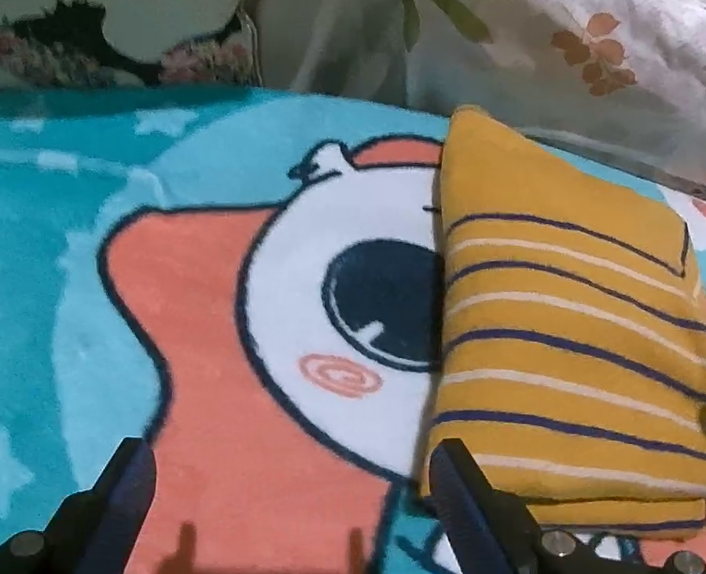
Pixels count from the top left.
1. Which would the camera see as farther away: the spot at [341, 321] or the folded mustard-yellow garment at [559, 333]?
the spot at [341, 321]
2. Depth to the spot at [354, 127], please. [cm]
40.0 cm
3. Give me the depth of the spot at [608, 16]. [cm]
30.5 cm
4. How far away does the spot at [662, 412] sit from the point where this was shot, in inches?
8.9 in
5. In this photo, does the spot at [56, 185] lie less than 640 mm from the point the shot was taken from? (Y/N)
Y
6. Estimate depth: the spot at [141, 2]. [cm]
30.3 cm
